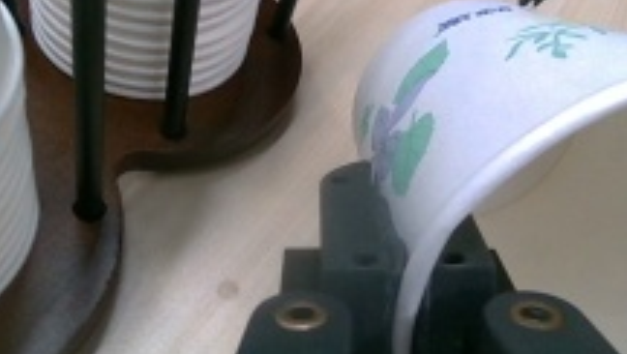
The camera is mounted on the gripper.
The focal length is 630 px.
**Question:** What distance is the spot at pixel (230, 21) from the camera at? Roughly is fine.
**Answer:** 20 cm.

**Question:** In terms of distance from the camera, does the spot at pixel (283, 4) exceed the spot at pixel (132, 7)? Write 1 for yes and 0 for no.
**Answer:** 1

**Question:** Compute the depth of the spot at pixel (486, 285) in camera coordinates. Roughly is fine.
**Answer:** 8 cm.

